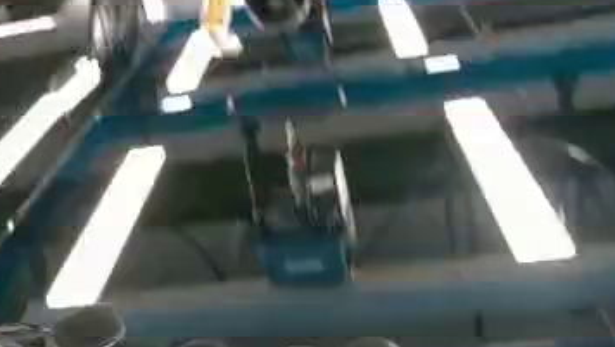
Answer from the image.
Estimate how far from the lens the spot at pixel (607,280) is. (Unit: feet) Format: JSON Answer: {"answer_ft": 7.9}
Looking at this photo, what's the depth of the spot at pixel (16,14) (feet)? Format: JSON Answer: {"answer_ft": 15.2}
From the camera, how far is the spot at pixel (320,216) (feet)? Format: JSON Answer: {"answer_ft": 7.5}
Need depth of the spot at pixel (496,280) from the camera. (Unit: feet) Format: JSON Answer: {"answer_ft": 7.8}
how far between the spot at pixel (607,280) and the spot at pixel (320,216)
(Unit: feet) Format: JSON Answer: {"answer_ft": 2.9}
